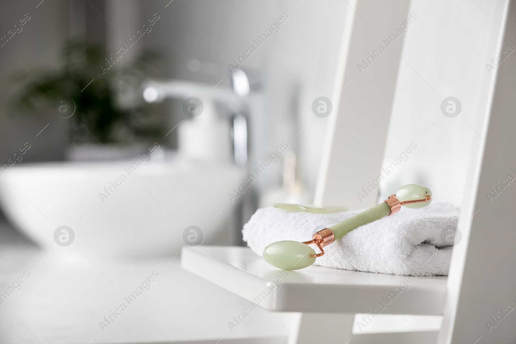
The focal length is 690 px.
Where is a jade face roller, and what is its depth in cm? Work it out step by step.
Position in the image: (337, 230)
Edge pixels: (269, 263), (429, 189)
Apparent size = sqrt((429 - 269)**2 + (263 - 189)**2) = 176 px
True size ~ 14.0 cm
Depth = focal length * true size / apparent size = 690 * 14.0 / 176 = 54.9 cm
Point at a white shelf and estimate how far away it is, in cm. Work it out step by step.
Position in the image: (313, 285)
Edge pixels: (181, 262), (443, 304)
Apparent size = sqrt((443 - 181)**2 + (304 - 262)**2) = 265 px
True size ~ 19.6 cm
Depth = focal length * true size / apparent size = 690 * 19.6 / 265 = 51.0 cm
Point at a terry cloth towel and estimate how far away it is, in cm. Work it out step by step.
Position in the image: (369, 239)
Edge pixels: (242, 231), (456, 244)
Apparent size = sqrt((456 - 242)**2 + (244 - 231)**2) = 214 px
True size ~ 17.3 cm
Depth = focal length * true size / apparent size = 690 * 17.3 / 214 = 55.8 cm
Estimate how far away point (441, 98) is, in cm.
81.7
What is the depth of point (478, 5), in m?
0.765
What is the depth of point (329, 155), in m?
0.692
